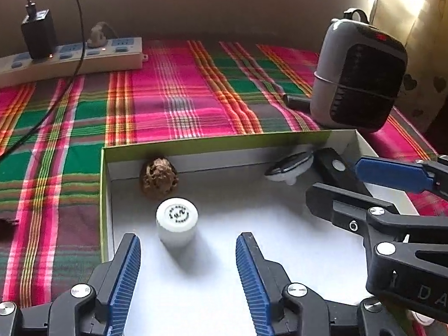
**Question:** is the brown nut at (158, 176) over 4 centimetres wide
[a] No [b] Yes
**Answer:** a

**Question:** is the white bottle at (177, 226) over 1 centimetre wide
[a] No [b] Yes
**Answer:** b

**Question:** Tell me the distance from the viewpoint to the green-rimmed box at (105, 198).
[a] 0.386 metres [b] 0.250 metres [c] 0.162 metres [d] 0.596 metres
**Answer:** c

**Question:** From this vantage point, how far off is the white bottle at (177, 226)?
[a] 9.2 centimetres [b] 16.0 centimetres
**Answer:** b

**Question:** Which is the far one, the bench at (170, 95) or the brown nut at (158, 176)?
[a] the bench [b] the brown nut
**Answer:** a

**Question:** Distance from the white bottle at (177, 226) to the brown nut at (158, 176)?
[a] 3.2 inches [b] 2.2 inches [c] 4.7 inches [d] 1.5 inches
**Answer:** d

